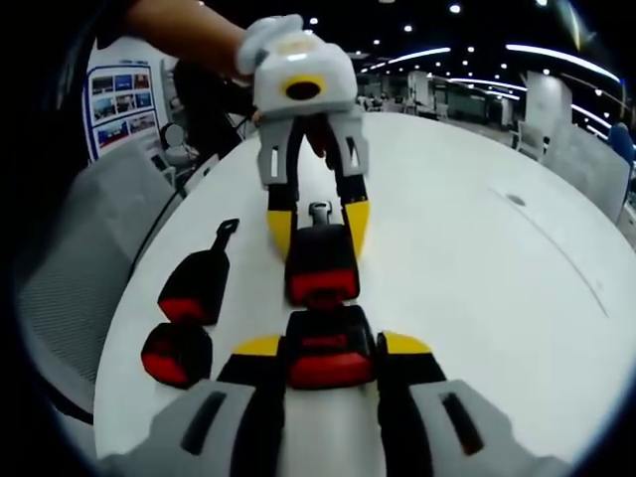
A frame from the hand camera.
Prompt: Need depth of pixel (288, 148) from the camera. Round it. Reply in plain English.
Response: Roughly 16 centimetres.

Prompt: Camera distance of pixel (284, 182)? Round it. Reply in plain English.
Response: Estimated at 16 centimetres.

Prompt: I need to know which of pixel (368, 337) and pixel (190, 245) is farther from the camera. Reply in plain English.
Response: It would be pixel (190, 245).

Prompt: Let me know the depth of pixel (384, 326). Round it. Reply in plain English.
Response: 13 centimetres or so.

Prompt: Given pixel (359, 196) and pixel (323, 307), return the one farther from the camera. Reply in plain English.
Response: It would be pixel (359, 196).

